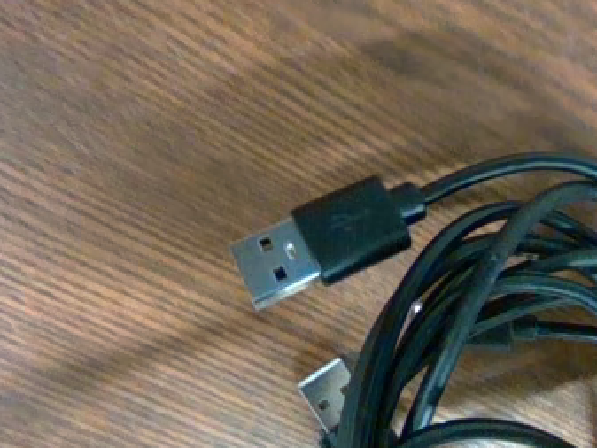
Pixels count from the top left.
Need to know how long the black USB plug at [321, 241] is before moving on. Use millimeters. About 40 millimeters.
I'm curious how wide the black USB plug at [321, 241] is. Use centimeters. Around 1.7 centimeters, I'd say.
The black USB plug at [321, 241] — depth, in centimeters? Around 11.6 centimeters.
